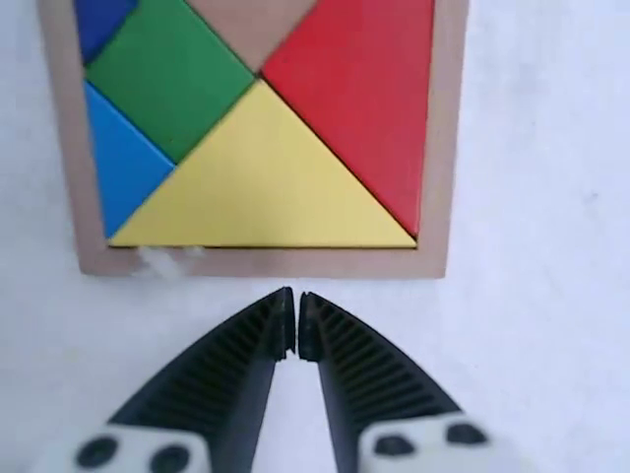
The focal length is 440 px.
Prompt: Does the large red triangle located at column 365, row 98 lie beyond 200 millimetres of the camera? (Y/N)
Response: N

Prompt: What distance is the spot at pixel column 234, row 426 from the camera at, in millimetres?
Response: 84 millimetres

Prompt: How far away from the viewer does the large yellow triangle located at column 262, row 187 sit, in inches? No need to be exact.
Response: 6 inches

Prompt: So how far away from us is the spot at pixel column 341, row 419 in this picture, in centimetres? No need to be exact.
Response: 9 centimetres

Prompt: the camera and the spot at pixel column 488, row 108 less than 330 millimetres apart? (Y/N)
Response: Y

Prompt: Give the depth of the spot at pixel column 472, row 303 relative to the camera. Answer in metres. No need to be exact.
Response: 0.16 metres

